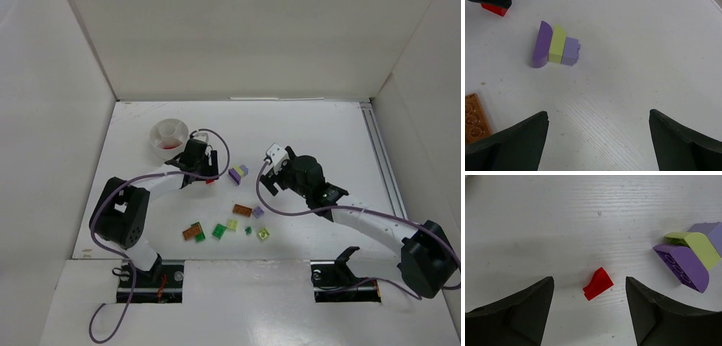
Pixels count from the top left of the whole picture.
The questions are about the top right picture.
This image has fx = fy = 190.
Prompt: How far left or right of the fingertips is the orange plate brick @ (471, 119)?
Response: left 163 millimetres

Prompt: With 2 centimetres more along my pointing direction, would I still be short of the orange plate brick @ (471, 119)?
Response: yes

